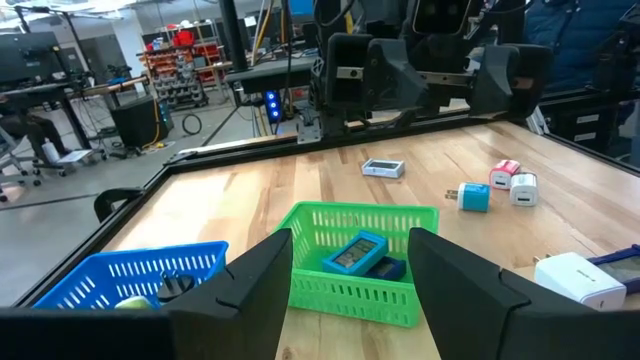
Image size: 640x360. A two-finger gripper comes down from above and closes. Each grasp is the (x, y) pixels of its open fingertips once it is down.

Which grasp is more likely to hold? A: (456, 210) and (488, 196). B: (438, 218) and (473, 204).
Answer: A

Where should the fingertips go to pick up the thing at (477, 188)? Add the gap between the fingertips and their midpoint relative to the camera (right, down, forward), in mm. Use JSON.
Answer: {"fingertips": [[441, 200], [508, 207]], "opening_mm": 76, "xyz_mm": [185, 25, 396]}

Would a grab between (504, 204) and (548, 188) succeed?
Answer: Yes

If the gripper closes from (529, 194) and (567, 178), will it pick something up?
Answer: No

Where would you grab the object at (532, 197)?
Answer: [[500, 192], [545, 196]]

